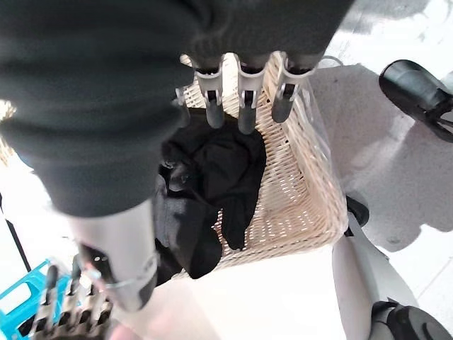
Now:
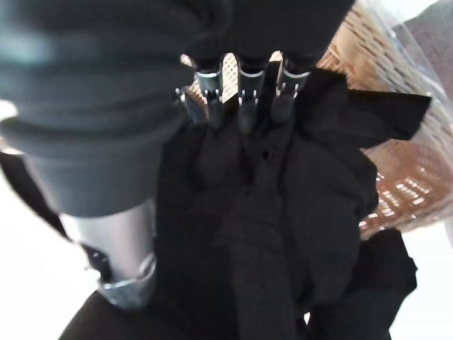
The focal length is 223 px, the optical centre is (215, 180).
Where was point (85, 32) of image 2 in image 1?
on the gripper
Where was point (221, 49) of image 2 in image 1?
on the gripper
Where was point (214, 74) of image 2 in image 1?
on the gripper
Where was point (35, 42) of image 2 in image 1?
on the gripper
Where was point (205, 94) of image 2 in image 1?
on the gripper
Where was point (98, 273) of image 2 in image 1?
on the gripper
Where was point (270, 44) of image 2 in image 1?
on the gripper
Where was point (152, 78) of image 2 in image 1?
on the gripper
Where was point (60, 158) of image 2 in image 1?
on the gripper
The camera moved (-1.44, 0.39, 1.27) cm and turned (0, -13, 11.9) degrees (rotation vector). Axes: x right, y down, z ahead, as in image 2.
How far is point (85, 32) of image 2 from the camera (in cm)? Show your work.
In image 1: it moves with the camera, so can't triangulate
Depth by eye ~ 3.7 cm
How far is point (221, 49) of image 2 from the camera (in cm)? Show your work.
In image 1: it moves with the camera, so can't triangulate
Depth by eye ~ 7.1 cm
